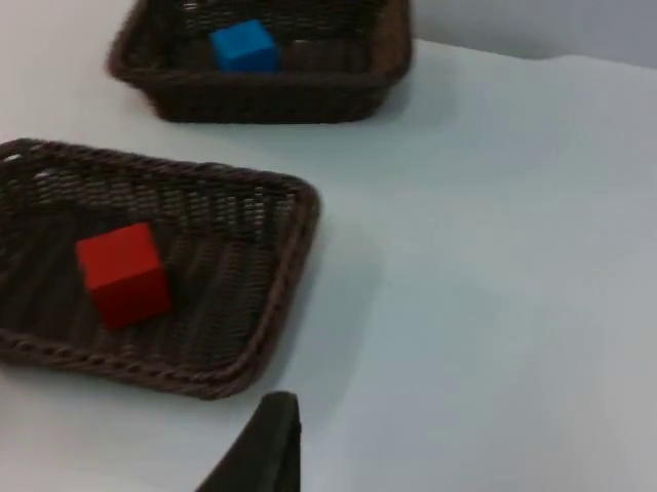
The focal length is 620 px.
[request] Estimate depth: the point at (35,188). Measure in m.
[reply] Roughly 0.542m
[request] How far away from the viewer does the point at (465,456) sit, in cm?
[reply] Roughly 40.3cm
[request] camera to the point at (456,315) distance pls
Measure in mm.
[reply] Roughly 477mm
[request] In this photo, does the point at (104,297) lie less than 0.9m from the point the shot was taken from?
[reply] Yes
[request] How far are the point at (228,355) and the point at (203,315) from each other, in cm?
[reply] Roughly 4.3cm
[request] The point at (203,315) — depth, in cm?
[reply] Roughly 47.0cm
